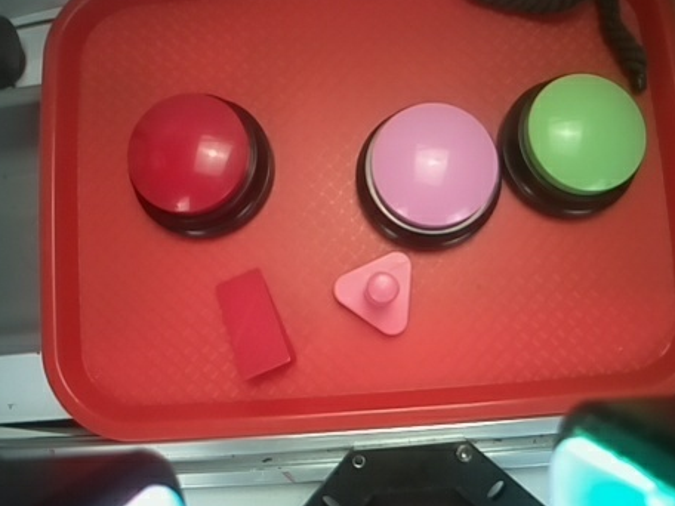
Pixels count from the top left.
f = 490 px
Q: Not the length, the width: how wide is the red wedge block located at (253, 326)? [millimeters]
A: About 33 millimeters, judging by the image.
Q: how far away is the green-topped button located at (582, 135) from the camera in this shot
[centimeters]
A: About 27.5 centimeters from the camera.
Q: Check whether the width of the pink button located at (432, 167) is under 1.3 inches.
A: No
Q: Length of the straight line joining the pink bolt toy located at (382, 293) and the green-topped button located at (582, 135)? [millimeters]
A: 147 millimeters
